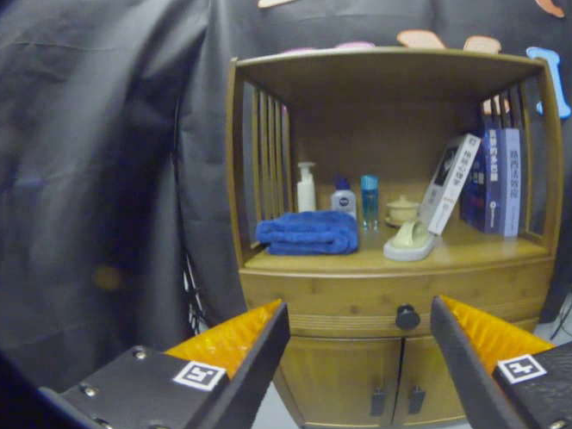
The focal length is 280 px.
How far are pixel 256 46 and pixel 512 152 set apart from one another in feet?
2.818

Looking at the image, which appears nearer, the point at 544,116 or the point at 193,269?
the point at 544,116

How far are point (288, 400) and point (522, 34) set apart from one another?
4.911 feet

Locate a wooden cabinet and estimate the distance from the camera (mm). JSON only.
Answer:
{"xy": [397, 382], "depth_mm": 443}

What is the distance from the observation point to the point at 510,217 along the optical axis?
445mm

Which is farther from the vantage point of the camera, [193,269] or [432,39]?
[193,269]

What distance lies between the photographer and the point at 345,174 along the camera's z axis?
74.3 cm

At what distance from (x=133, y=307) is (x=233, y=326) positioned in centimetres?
78.6

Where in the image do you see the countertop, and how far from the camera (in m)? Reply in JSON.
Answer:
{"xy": [482, 247], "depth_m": 0.418}

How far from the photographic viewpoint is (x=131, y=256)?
719 millimetres

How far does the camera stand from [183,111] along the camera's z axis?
0.816 m

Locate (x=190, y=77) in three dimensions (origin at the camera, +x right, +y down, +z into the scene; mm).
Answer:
(-349, -497, 801)

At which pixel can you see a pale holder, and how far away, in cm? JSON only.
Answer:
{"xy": [410, 239], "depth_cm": 42.0}

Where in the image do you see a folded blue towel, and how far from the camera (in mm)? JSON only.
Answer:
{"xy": [308, 232], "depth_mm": 486}

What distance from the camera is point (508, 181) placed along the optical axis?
43.1 centimetres

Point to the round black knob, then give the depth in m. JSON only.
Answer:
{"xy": [407, 318], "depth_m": 0.368}

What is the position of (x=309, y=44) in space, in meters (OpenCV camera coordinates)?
(0.038, -0.616, 0.747)

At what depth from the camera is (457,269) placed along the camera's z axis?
1.206 ft

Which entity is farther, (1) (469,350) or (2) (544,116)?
(2) (544,116)

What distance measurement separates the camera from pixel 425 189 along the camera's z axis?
687 mm

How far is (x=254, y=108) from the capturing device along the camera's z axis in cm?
51.8

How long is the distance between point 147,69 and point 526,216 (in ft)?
3.494
